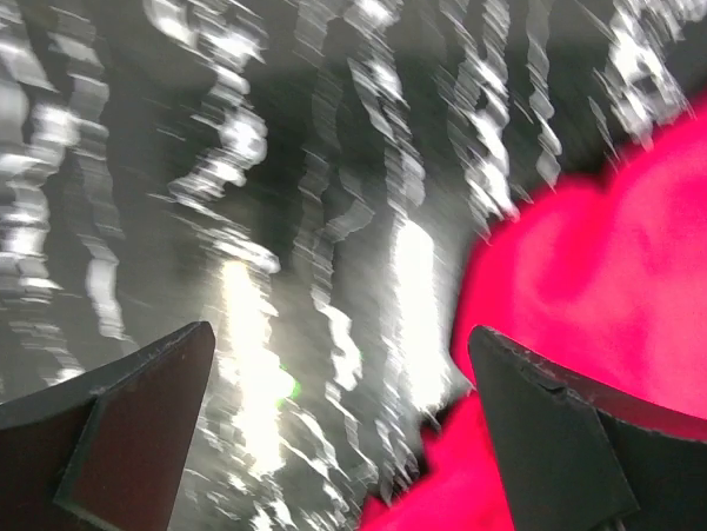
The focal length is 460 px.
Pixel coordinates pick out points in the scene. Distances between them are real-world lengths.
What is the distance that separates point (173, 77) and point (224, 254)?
108 mm

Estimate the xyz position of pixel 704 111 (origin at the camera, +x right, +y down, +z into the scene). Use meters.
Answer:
(0.223, -0.098, 0.295)

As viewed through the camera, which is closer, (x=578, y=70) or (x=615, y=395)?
(x=615, y=395)

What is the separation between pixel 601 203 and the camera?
291 mm

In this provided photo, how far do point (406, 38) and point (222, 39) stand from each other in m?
0.108

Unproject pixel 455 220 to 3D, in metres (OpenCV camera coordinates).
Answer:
(0.065, -0.028, 0.295)

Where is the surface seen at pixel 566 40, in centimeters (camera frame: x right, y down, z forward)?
(13.2, -13.9, 28.5)

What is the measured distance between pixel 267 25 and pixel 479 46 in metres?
0.128

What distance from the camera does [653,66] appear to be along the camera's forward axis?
11.53 inches

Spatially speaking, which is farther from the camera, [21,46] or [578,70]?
[578,70]

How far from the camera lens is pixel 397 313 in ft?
0.984

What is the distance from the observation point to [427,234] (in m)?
0.295

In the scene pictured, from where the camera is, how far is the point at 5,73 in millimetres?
257

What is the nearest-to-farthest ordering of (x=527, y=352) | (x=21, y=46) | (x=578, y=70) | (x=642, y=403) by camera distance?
1. (x=642, y=403)
2. (x=527, y=352)
3. (x=21, y=46)
4. (x=578, y=70)

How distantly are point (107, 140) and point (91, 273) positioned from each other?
0.265 ft

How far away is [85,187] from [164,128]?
0.059 meters

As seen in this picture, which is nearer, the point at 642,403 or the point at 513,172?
the point at 642,403

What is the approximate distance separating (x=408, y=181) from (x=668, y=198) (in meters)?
0.163

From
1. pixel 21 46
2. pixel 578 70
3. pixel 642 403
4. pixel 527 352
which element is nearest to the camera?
pixel 642 403

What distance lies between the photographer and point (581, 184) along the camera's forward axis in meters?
0.299

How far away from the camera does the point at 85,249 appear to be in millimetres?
275

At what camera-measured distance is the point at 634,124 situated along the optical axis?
29.7 centimetres

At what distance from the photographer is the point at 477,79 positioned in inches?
11.16
